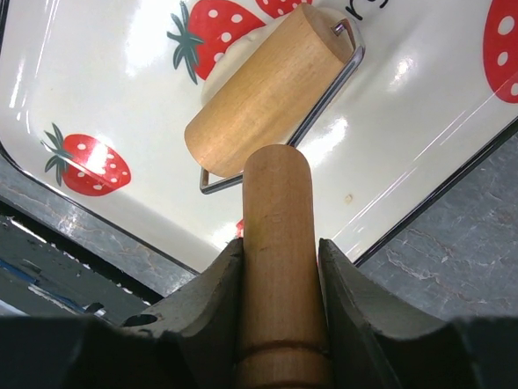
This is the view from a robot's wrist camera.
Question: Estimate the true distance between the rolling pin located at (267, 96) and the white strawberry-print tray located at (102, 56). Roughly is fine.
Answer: 12 cm.

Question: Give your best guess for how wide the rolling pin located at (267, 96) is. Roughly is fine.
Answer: 4 cm.

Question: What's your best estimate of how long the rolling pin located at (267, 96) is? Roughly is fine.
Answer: 10 cm.

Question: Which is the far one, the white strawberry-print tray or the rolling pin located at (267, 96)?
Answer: The white strawberry-print tray.

